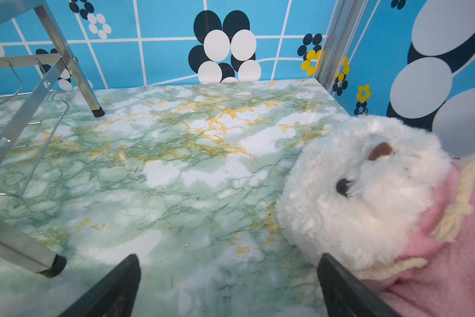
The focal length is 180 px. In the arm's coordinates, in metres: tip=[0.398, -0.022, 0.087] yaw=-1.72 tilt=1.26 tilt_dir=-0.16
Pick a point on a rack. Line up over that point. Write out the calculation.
Rack: at (13, 242)
Going straight down, the gripper lands at: (222, 298)
Offset right in the picture ≈ -0.141 m
Offset up in the picture ≈ 0.018 m
Picture right, in the arm's axes = (cos(yaw), sin(yaw)) = (cos(-1.72), sin(-1.72)) = (-0.149, -0.989)
Picture up, in the arm's axes = (-sin(yaw), cos(yaw)) = (0.989, -0.149)
Move = offset right · picture right + offset up · picture up = -0.141 · (-0.149, -0.989) + 0.018 · (0.989, -0.149) = (0.039, 0.137) m
New position = tip + move = (0.398, -0.022) + (0.039, 0.137) = (0.437, 0.115) m
Length of the move = √(0.039² + 0.137²) = 0.142 m
Lined up before moving (within 0.02 m)? 0.142 ≥ 0.02, so no
